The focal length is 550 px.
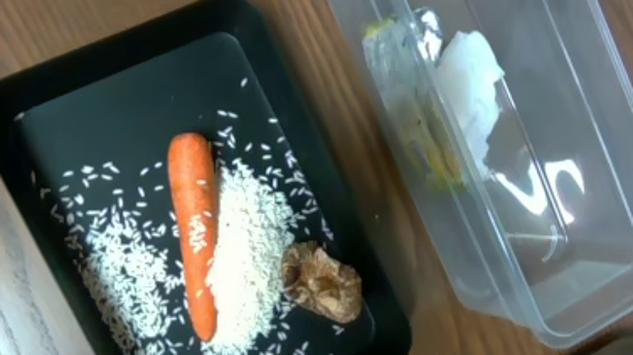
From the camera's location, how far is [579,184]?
430mm

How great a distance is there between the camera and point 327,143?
0.38m

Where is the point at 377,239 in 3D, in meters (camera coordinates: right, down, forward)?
(0.045, 0.047, 0.412)

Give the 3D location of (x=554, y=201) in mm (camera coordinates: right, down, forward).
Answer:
(193, 20, 458)

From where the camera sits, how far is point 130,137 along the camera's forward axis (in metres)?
0.36

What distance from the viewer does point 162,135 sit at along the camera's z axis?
1.217 ft

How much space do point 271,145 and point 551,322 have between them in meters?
0.22

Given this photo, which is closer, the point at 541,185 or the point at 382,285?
the point at 382,285

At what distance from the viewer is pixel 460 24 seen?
1.491ft

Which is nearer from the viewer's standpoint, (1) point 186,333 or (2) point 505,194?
(1) point 186,333

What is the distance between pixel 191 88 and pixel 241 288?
0.14m

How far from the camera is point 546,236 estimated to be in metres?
0.46

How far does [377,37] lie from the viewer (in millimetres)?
379

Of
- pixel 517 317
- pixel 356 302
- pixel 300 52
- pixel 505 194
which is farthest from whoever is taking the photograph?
pixel 505 194

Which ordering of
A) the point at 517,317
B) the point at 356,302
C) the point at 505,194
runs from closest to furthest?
the point at 517,317
the point at 356,302
the point at 505,194

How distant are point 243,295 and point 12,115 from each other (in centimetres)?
18.9

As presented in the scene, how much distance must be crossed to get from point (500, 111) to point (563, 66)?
0.06 meters

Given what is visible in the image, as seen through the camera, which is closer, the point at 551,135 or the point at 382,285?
the point at 382,285

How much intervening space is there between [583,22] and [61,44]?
346 millimetres

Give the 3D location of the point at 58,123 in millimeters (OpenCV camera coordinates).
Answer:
(-170, -35, 351)

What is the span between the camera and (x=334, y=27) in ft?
1.39

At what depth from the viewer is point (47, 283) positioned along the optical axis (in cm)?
33.9

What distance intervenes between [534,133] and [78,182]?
1.144 feet
